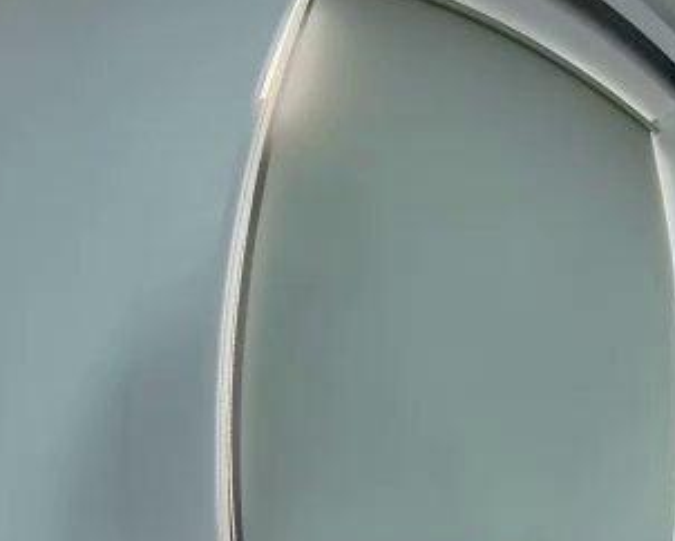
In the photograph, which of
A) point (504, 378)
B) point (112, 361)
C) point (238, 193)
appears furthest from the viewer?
point (504, 378)

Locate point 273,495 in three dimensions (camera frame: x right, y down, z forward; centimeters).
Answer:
(-12.6, 36.1, 48.9)

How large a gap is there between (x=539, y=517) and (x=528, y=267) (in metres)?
0.619

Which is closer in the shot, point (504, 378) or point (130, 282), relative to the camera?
point (130, 282)

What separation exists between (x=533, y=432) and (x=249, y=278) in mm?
675

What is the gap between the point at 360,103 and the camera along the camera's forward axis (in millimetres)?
817

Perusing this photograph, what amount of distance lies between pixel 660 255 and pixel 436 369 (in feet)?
3.595

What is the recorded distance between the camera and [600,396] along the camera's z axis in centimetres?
67.3

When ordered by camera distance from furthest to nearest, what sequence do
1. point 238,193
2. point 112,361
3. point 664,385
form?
point 664,385 → point 238,193 → point 112,361

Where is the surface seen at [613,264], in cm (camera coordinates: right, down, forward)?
(83.1, -7.5, 84.6)

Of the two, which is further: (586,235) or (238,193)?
(586,235)

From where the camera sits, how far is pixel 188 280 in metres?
0.470

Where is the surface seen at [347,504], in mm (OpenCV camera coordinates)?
(-1, 399, 497)

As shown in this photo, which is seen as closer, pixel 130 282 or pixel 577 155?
pixel 130 282

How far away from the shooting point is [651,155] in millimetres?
1170

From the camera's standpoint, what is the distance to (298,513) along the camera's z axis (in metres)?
0.481

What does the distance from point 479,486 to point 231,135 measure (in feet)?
2.571

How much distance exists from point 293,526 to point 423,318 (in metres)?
0.459

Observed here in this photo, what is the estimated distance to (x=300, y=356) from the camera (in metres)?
0.585

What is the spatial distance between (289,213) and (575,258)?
0.747m

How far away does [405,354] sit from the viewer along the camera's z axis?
61.7 cm

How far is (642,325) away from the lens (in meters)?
0.801

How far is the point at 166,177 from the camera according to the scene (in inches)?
20.45
